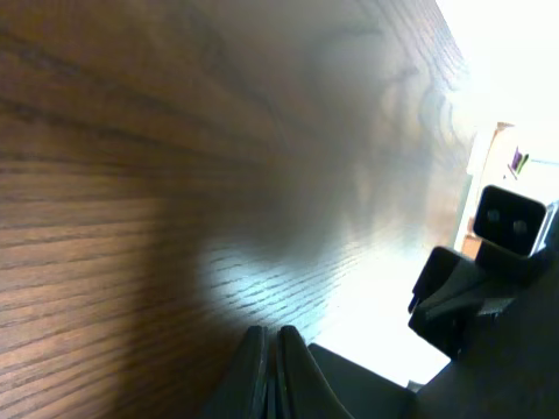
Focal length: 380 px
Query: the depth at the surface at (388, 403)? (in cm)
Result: 23.4 centimetres.
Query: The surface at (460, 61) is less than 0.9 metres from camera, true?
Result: Yep.
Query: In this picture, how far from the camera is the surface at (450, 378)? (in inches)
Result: 8.9 inches.
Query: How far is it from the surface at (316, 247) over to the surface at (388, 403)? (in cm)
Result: 10.8 centimetres.
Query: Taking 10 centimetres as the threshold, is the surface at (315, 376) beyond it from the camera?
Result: Nope.
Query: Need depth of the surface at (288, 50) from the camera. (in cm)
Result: 18.4 centimetres.
